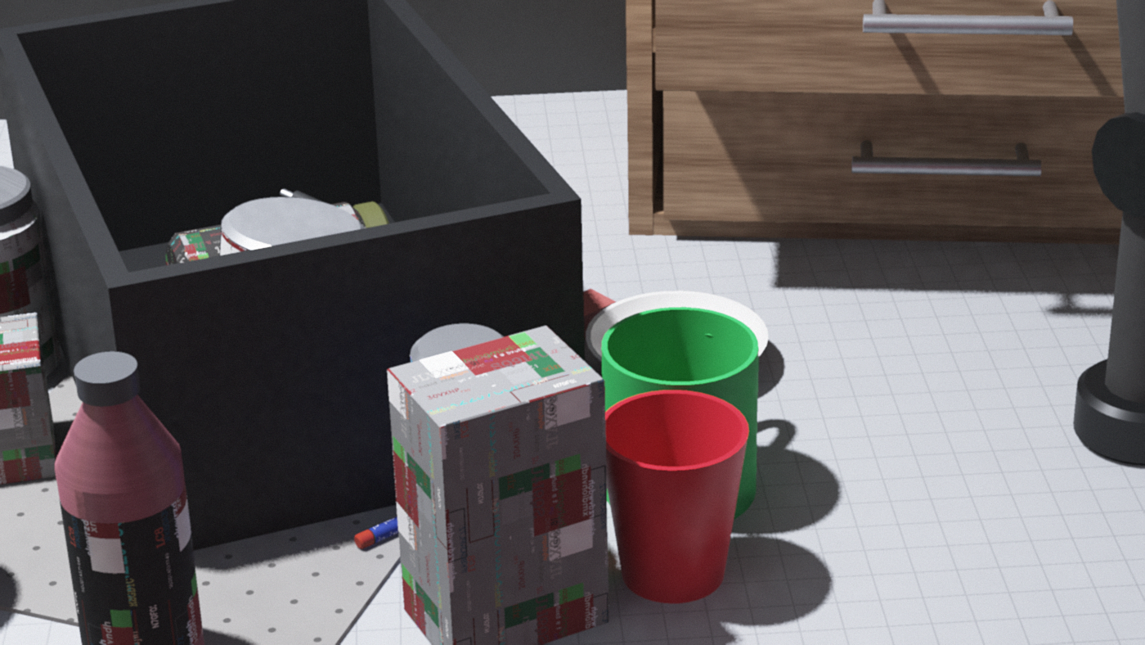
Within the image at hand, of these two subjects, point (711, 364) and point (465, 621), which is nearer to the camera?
point (465, 621)

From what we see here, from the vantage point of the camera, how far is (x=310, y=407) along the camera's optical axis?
128.1 centimetres

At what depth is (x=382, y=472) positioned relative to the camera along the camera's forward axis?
1.32 meters

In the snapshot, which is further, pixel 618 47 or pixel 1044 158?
pixel 618 47

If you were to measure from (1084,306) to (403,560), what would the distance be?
0.53m

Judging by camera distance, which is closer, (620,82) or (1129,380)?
(1129,380)

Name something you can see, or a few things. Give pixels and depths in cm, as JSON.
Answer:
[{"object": "bottle", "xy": [126, 515], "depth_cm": 113.6}, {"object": "box", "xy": [501, 492], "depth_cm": 116.1}]

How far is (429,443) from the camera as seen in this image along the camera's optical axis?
1145 millimetres

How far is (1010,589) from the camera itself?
1253 mm

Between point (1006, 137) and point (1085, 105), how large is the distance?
5.5 cm

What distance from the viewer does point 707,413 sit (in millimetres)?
1257

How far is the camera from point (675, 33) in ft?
4.71

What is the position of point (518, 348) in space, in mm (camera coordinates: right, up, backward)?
(-28, -13, -1190)

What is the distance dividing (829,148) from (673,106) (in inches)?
4.25

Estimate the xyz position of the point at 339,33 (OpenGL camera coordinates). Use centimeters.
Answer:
(-15.7, 19.5, -159.0)

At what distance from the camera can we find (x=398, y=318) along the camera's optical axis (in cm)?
127.5

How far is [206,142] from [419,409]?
1.655 feet

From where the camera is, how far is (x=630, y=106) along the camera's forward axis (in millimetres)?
1575
